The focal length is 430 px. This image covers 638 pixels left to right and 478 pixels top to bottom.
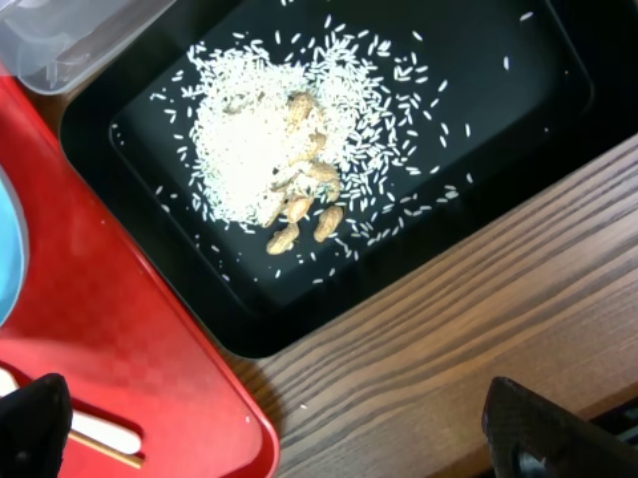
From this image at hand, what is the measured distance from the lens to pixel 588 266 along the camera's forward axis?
0.288m

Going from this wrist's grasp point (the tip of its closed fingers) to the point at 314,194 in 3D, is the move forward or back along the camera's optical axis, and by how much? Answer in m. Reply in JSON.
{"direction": "forward", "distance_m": 0.174}

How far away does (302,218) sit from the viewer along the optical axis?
27.7 cm

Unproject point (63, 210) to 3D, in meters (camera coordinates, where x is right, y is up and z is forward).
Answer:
(-0.175, 0.020, 0.278)

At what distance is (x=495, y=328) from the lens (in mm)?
301

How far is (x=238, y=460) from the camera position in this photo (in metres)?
0.335

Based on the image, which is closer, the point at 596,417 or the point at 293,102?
the point at 293,102

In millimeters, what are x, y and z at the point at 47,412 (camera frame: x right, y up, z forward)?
(-54, -35, 81)

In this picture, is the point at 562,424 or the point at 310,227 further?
the point at 310,227

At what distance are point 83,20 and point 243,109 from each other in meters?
0.109

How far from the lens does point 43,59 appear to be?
0.244 m

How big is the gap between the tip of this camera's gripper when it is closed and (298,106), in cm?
18.6

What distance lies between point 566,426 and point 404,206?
0.682ft

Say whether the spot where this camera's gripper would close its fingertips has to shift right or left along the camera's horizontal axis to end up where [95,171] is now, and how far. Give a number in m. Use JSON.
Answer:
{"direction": "left", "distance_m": 0.123}

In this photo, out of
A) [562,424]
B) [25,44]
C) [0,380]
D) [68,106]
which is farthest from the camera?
[0,380]

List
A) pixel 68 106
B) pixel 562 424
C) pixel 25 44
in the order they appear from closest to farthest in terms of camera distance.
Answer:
pixel 562 424, pixel 68 106, pixel 25 44

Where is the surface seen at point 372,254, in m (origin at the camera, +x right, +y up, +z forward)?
(0.034, -0.010, 0.283)

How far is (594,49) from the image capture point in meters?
0.242

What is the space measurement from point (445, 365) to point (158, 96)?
0.262 meters

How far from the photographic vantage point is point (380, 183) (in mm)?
271

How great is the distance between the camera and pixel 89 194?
27.3cm

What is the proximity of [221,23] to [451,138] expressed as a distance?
15.0cm

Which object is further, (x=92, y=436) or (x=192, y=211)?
(x=92, y=436)

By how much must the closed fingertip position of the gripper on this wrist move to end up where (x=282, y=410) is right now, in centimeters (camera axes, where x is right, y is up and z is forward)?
(-1.8, -9.5, 22.9)

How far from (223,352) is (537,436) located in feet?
0.844

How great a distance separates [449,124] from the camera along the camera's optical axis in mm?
260

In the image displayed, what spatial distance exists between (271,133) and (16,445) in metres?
0.208
